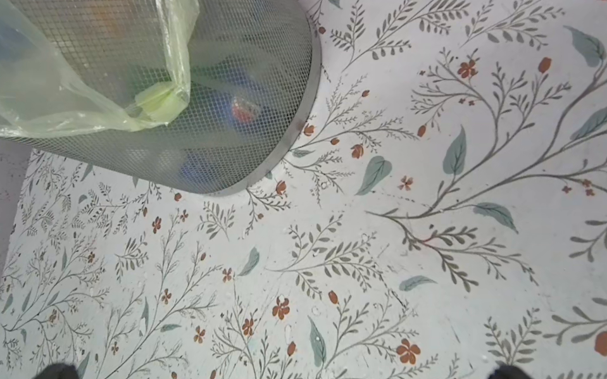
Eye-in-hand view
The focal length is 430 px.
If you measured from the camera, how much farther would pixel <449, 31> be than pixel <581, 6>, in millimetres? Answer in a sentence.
The additional distance from the camera to pixel <449, 31>, beyond pixel <581, 6>, is 49 mm.

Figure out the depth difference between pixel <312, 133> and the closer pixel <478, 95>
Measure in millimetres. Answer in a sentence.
The difference in camera distance, pixel <312, 133> minus pixel <478, 95>, is 78 mm.

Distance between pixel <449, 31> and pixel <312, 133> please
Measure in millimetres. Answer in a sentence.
The distance of pixel <449, 31> from pixel <312, 133> is about 132 mm.

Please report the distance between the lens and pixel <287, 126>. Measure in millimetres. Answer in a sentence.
The camera sees pixel <287, 126> at a depth of 365 mm.

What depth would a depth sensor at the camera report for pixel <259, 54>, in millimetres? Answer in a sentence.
The depth of pixel <259, 54> is 322 mm.

